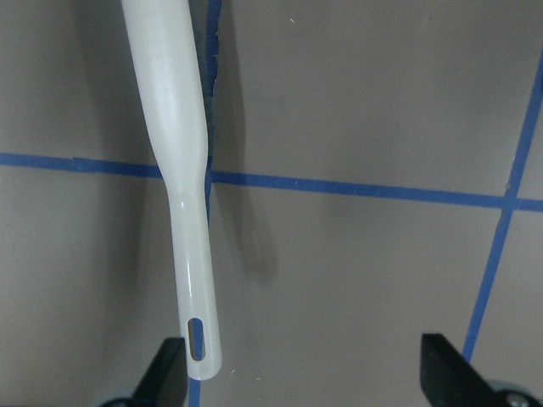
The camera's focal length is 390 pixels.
gripper approach offset of the white brush handle: 77 millimeters
in-hand camera vertical offset from the gripper's centerline to the white brush handle: up by 154 millimeters
left/right shift for the white brush handle: left by 77 millimeters
